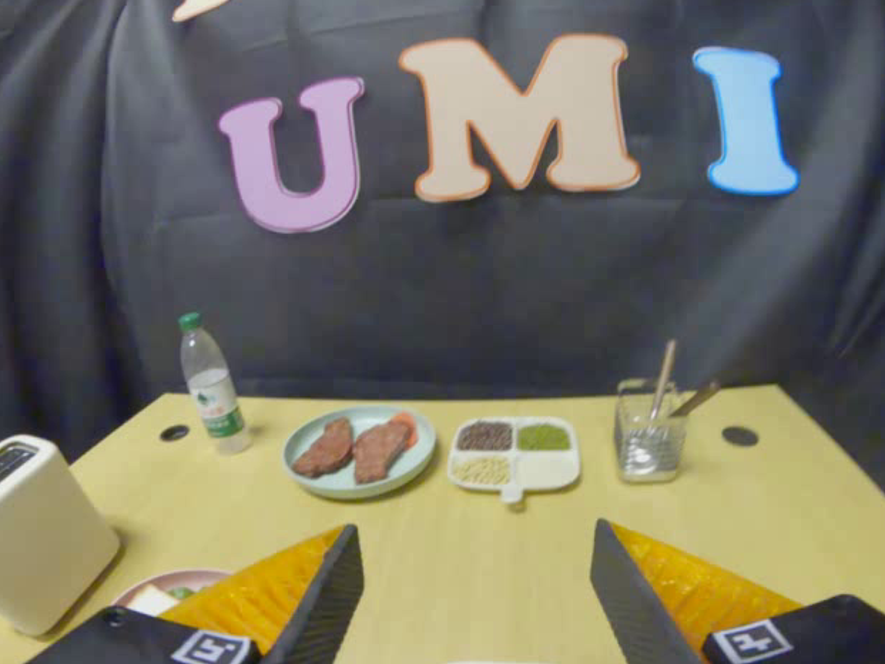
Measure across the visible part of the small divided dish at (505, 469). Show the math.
Real span ~ 16.3 cm
Edges: (448, 460), (579, 460)
Span in pixels = 579 - 448 = 131 px
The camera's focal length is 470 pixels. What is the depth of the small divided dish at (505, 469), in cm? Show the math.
Depth = focal length * real span / span in pixels = 470 * 16.3 / 131 = 58.5 cm
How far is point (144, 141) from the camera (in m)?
0.625
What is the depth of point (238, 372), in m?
0.828
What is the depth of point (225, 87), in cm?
58.7
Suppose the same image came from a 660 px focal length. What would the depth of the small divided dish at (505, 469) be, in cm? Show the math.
Depth = focal length * real span / span in pixels = 660 * 16.3 / 131 = 82.1 cm
